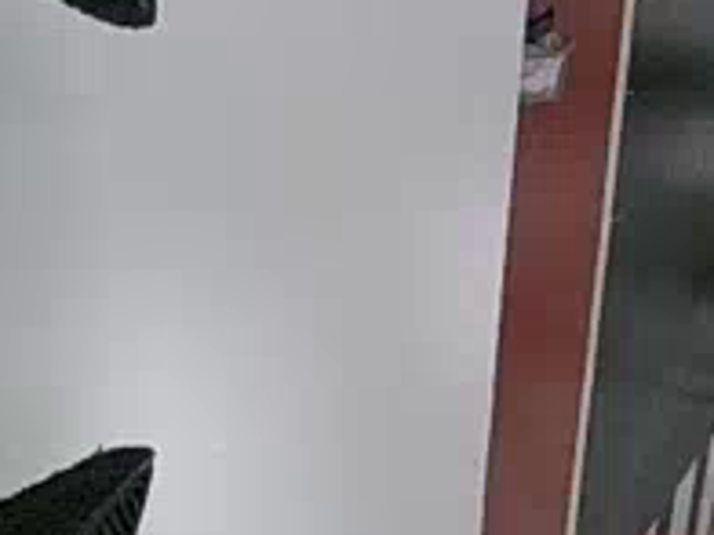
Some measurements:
the point at (38,154) depth (from camera): 0.29m
the point at (617,147) / the point at (30,201) distance: 2.99m
range to the point at (30,201): 0.30m
the point at (537,136) depth: 2.64m
camera-to-point at (712,365) distance: 5.18m
the point at (617,147) depth (from camera): 3.01m
the point at (293,529) distance from the point at (712,365): 5.36m
